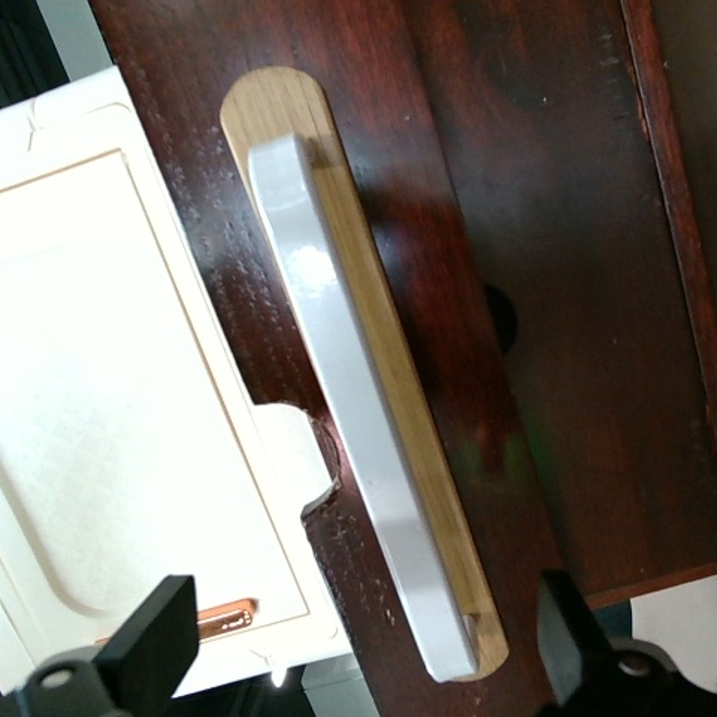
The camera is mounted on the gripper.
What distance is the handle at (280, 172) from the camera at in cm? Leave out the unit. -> 13.7
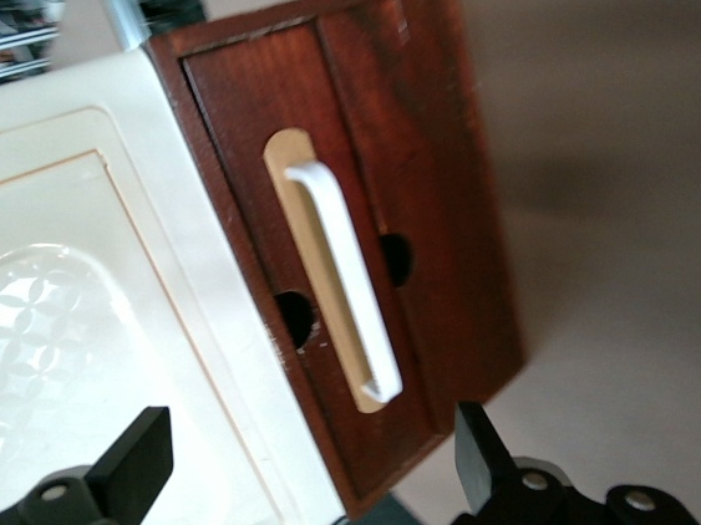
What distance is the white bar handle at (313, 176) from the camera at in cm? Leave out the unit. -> 26.2
